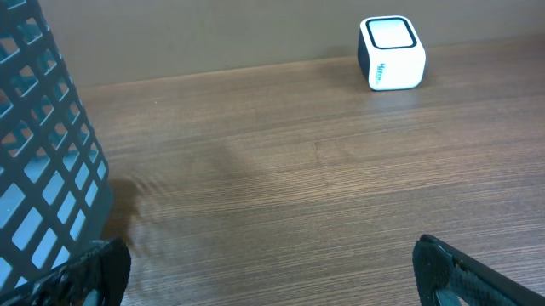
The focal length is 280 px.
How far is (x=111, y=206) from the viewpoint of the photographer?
309mm

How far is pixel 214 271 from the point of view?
244mm

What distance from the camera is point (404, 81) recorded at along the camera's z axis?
1.486ft

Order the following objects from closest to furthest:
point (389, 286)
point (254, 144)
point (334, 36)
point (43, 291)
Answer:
1. point (43, 291)
2. point (389, 286)
3. point (254, 144)
4. point (334, 36)

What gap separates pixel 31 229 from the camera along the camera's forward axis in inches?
7.02

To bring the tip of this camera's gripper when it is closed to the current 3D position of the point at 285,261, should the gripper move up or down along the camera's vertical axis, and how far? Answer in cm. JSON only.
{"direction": "down", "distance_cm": 6.3}

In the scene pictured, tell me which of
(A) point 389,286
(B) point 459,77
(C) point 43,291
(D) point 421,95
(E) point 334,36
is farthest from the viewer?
(E) point 334,36

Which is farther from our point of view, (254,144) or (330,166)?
(254,144)

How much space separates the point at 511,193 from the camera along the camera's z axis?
284mm

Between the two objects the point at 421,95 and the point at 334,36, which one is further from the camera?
the point at 334,36

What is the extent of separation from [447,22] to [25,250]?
733 millimetres

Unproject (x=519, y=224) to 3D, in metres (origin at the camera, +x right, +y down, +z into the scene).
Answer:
(0.230, 0.067, 0.256)

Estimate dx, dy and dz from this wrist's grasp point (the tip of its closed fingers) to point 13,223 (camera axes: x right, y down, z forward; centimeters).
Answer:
(-15.3, 0.8, 6.7)

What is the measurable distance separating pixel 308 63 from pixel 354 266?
44.1 centimetres

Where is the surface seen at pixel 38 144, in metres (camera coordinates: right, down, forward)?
(-0.164, -0.006, 0.191)

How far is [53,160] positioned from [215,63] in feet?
1.384

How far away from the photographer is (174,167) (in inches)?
13.99

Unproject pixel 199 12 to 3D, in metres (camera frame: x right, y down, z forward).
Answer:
(-0.137, -0.265, 0.513)

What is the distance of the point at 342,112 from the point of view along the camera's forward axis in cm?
42.5

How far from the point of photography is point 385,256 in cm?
24.3

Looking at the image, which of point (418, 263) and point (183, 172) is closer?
point (418, 263)

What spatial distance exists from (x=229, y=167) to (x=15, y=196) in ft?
0.683

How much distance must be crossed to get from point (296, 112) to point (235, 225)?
22.0 cm

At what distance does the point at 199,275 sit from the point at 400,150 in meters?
0.273

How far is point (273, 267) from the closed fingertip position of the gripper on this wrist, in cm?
16.3

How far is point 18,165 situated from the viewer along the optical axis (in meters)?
0.171

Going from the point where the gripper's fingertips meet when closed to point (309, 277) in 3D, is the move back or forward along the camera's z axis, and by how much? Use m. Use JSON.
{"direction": "forward", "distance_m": 0.138}
